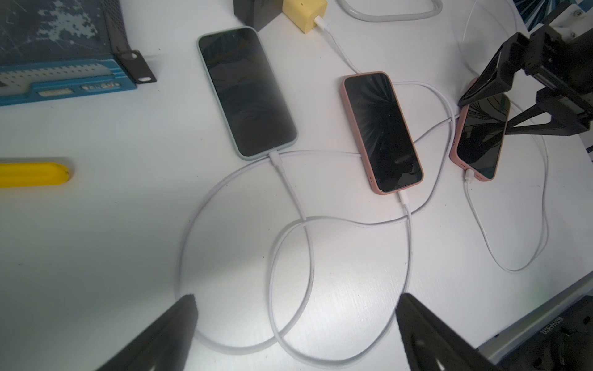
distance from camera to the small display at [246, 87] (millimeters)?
~237 mm

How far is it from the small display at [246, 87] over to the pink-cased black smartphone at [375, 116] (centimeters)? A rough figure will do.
~16 cm

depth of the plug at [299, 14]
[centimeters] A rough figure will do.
~27 cm

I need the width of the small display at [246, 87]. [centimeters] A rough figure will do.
~7 cm

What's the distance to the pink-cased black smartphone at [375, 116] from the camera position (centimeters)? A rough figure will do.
~27 cm

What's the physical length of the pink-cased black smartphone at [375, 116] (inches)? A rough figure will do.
~6 in

